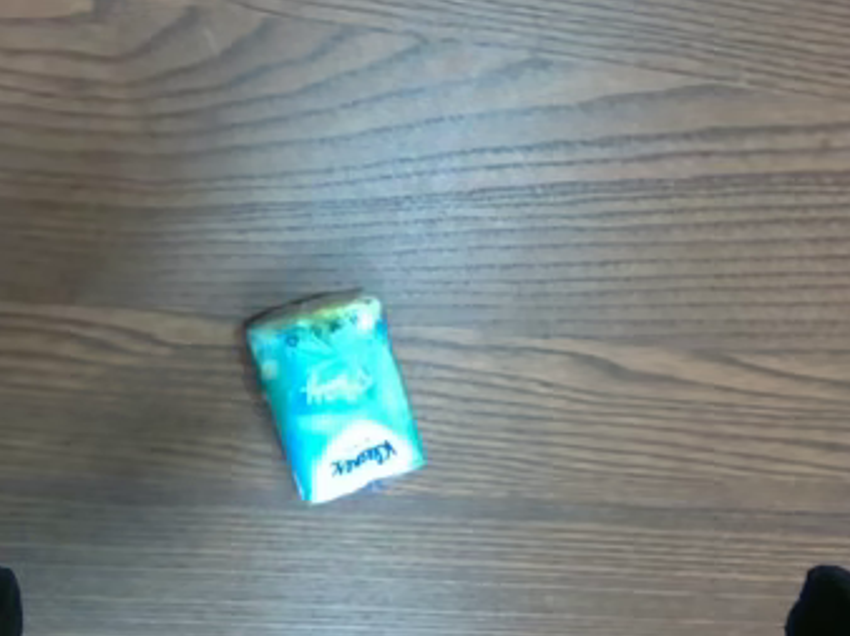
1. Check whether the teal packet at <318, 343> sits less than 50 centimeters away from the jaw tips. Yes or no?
Yes
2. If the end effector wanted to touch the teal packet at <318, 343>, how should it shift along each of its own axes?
Left by 3.0 centimeters, then down by 7.4 centimeters, then forward by 20.2 centimeters
